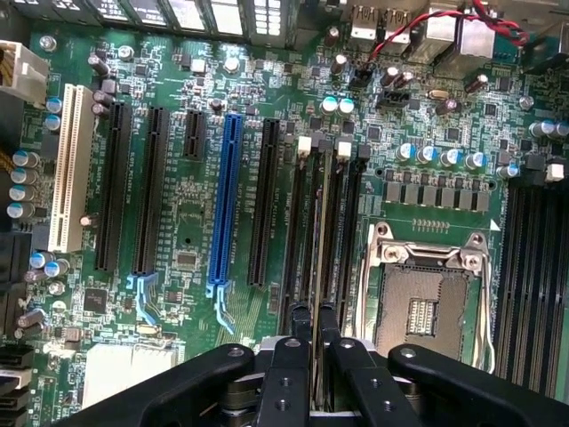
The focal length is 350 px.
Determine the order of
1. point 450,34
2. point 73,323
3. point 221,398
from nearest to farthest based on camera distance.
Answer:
point 221,398 → point 450,34 → point 73,323

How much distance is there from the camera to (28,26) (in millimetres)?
190

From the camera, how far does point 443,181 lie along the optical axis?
0.657 ft

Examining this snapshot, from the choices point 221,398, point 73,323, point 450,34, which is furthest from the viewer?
point 73,323

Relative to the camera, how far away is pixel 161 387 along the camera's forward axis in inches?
3.29

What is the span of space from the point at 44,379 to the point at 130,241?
3.54 inches

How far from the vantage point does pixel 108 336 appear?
0.194m

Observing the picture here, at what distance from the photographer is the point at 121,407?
0.075 metres

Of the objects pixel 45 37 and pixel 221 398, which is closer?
pixel 221 398

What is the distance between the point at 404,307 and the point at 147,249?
145 mm

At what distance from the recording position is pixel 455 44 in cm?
17.5

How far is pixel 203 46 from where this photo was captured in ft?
0.640

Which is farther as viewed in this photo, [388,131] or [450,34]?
[388,131]

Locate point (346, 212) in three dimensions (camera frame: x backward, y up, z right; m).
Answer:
(-0.195, 0.003, 0.035)

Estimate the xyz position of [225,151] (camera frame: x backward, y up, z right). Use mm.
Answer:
(-186, 35, -31)

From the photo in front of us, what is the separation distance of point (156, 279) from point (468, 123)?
0.200 meters

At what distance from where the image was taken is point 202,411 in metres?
0.092

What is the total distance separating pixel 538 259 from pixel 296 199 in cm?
14.5

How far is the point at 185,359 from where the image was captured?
7.69 inches

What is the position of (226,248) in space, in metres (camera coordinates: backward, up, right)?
(-0.187, -0.017, -0.031)

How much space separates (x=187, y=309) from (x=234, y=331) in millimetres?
30

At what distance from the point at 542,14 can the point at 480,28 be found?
3.4cm
